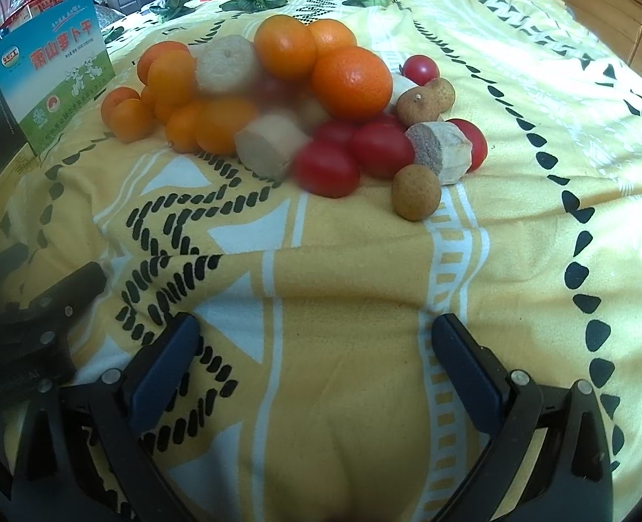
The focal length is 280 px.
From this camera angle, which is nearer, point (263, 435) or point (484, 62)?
point (263, 435)

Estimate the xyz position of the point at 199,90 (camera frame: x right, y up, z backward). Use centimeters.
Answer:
(-6.6, 9.2, -11.8)

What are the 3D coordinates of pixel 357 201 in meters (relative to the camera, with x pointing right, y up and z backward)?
(0.017, 0.027, -0.124)

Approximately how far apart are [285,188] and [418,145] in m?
0.067

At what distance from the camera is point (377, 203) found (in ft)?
0.406

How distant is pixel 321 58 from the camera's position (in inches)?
4.48

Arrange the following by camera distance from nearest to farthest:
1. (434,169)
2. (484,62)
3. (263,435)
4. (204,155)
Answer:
(263,435)
(434,169)
(204,155)
(484,62)

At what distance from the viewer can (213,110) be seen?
12.4cm

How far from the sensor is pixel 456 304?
97 mm

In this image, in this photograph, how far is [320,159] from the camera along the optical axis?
11.9 centimetres

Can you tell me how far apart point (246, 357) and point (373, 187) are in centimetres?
9.6

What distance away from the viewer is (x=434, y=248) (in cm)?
9.4

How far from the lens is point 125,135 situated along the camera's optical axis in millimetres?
149

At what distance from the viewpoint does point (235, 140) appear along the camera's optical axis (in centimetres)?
12.8

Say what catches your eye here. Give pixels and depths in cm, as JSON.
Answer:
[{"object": "cut chunk", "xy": [440, 150], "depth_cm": 10.9}, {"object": "brown fruit", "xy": [416, 192], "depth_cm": 10.8}]

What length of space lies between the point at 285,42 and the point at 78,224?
0.487ft

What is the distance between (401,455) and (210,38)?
43.0 cm

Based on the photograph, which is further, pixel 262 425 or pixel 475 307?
pixel 475 307
